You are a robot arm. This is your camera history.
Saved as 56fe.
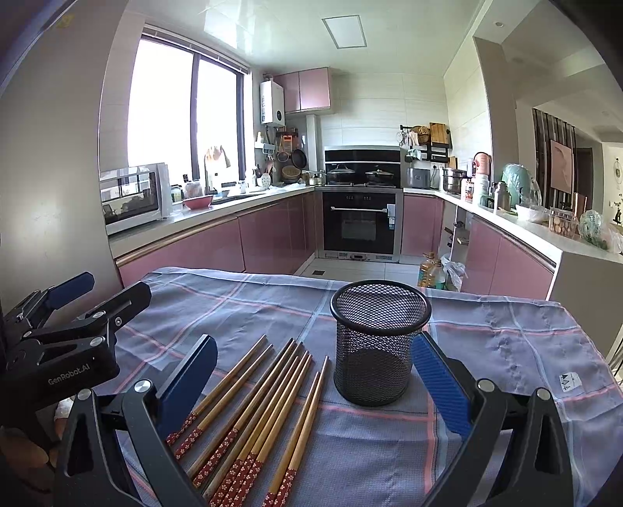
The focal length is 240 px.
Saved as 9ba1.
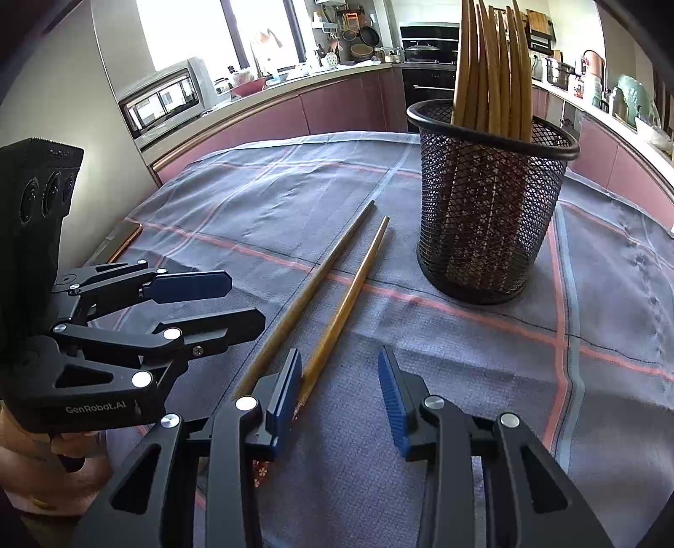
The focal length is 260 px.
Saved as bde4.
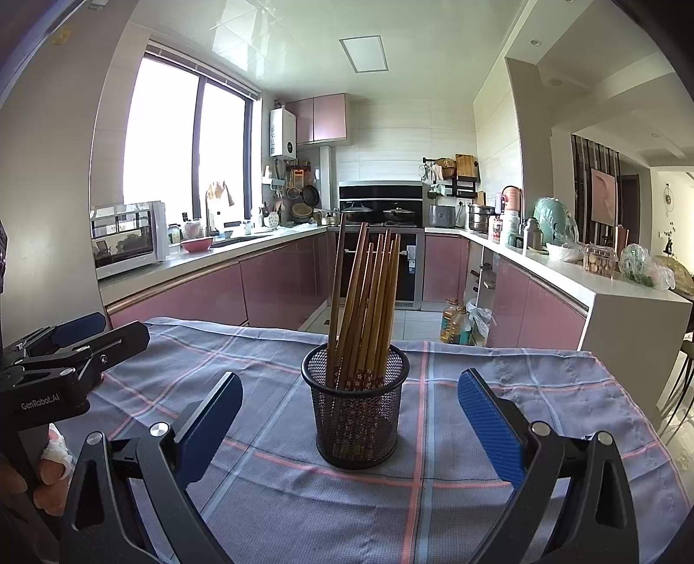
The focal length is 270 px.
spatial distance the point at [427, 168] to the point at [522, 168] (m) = 1.32
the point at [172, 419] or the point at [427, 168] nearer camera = point at [172, 419]
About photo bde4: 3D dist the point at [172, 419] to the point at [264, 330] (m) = 0.24
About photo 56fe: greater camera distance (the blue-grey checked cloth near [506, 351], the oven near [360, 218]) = oven
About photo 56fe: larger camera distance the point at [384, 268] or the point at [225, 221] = point at [384, 268]
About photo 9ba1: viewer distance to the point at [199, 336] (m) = 0.10
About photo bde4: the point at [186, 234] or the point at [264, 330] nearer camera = point at [264, 330]
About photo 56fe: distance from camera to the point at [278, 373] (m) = 0.24
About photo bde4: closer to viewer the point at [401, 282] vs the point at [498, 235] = point at [498, 235]
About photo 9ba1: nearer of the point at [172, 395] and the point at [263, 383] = point at [263, 383]
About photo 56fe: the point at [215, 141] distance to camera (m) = 1.80
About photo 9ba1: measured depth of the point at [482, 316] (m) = 0.13
